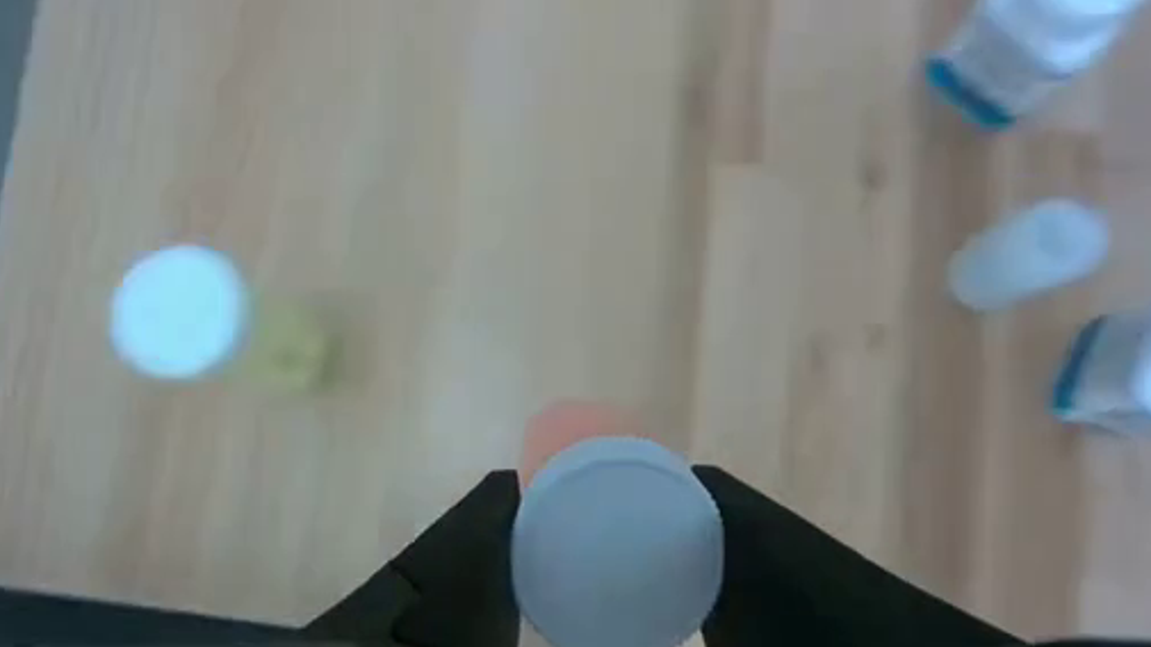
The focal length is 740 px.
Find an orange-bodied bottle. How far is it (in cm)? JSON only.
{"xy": [618, 557], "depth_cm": 8.9}
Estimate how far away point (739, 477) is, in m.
0.336
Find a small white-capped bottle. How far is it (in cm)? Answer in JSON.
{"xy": [178, 313], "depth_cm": 14.4}
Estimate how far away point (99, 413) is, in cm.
20.6
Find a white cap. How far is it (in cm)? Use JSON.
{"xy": [541, 561], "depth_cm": 8.8}
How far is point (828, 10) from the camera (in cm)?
35.8
